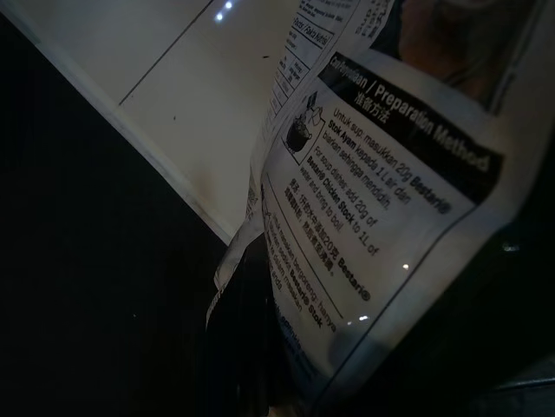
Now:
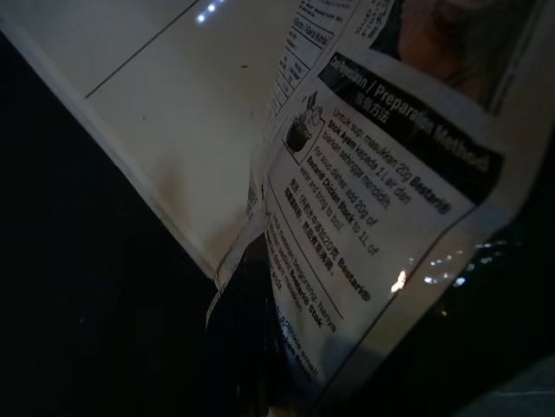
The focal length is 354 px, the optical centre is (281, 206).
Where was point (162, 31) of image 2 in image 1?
[184, 33]
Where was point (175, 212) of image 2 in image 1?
[211, 206]
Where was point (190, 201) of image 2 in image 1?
[224, 195]
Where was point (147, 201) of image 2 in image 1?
[184, 198]
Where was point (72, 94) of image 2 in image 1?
[106, 103]
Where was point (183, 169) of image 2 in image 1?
[215, 164]
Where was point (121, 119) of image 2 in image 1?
[153, 122]
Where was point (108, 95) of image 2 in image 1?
[139, 101]
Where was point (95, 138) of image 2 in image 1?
[131, 142]
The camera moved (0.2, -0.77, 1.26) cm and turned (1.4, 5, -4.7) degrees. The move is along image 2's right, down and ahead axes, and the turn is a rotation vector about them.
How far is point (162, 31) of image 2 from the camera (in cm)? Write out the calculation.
In image 1: (184, 33)
Lens distortion: small
Corrected for the turn = (184, 33) rotated by (-1.4, -5, 4.7) degrees = (166, 30)
Parallax in x = 166 - 162 = 4 px, too small to triangulate
Depth: about 59.1 cm
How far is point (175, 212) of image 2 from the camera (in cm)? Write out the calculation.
In image 1: (211, 206)
Lens distortion: small
Corrected for the turn = (211, 206) rotated by (-1.4, -5, 4.7) degrees = (178, 208)
Parallax in y = 208 - 212 = -4 px, too small to triangulate
Depth: about 64.4 cm
